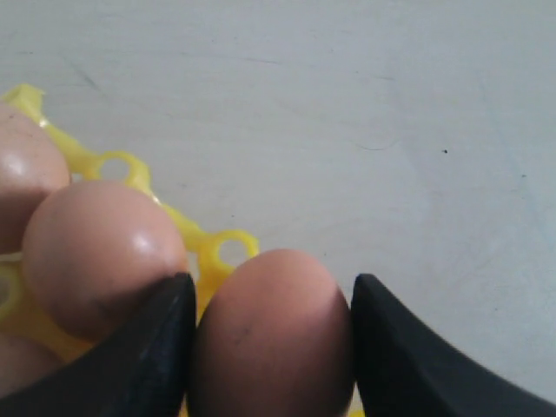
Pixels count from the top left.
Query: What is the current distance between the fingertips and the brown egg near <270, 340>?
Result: Roughly 2.7 cm.
